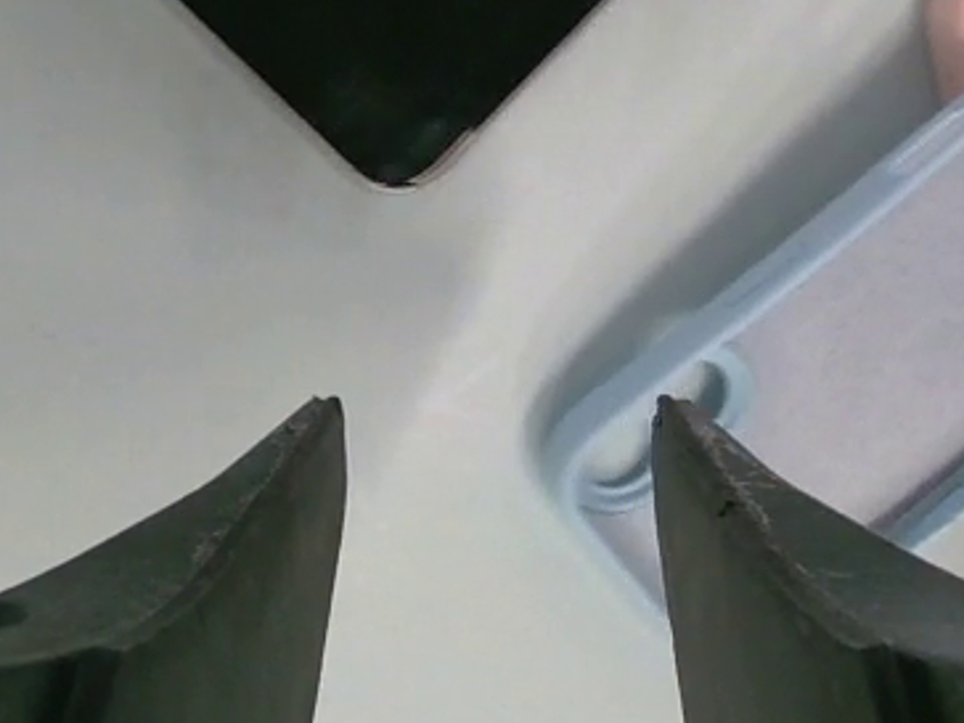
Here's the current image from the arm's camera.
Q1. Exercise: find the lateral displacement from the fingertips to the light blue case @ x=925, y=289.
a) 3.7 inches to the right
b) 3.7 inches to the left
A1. a) 3.7 inches to the right

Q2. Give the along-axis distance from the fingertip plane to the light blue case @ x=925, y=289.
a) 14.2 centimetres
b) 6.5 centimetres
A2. b) 6.5 centimetres

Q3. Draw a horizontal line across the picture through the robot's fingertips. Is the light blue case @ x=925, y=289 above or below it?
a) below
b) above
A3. b) above

